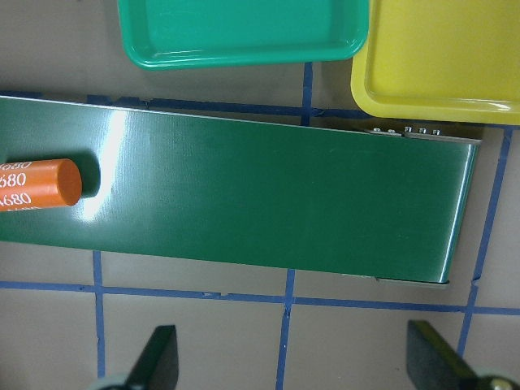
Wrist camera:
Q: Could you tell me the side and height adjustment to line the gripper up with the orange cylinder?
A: Translate 8.2 inches to the left and 1.9 inches up.
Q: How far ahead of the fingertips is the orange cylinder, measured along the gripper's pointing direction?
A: Roughly 7.6 inches ahead of the tips.
